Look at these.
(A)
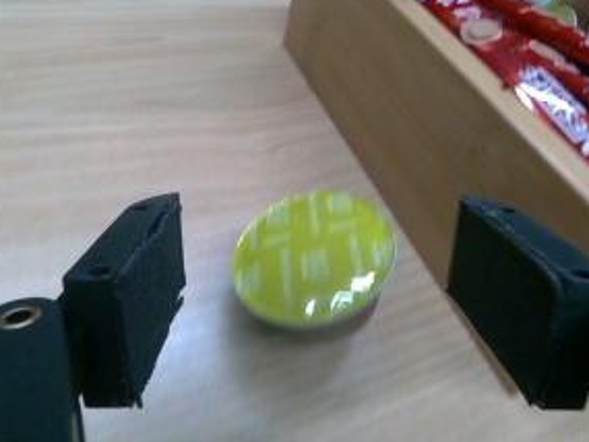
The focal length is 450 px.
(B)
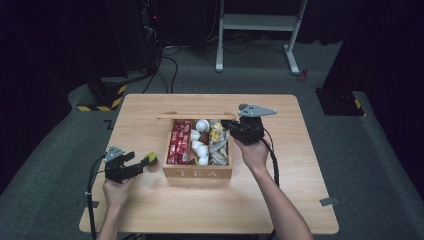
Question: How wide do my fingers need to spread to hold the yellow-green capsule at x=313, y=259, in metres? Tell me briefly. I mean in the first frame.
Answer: The yellow-green capsule at x=313, y=259 measures 0.053 metres across.

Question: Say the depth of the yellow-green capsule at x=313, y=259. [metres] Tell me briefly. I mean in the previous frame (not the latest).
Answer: The yellow-green capsule at x=313, y=259 is at a depth of 0.141 metres.

